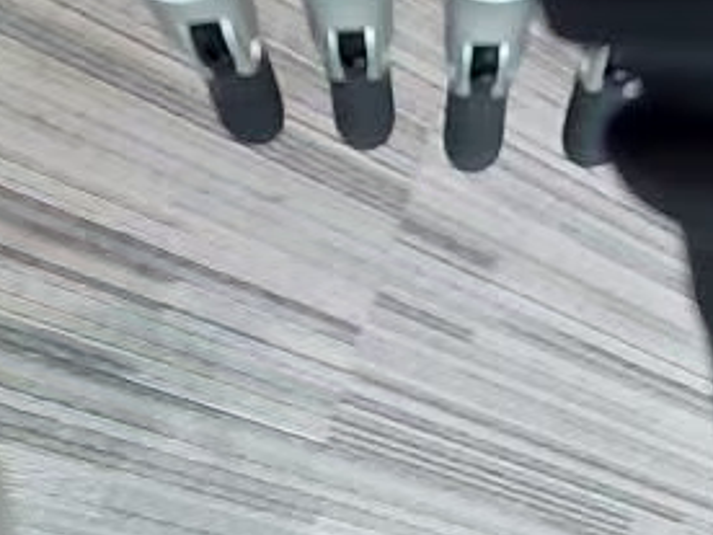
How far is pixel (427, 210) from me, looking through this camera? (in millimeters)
The camera is separated from pixel (427, 210) by 570 mm.
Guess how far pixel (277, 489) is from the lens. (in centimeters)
The camera is separated from pixel (277, 489) by 50.7 cm.
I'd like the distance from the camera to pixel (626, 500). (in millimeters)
Pixel (626, 500) lies at roughly 612 mm from the camera.
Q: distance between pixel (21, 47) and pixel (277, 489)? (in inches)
The distance from pixel (21, 47) to pixel (277, 489) is 12.1 in.
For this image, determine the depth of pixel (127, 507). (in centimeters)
The z-distance from the camera to pixel (127, 507) is 47.4 cm.
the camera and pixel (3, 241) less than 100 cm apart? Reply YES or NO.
YES.
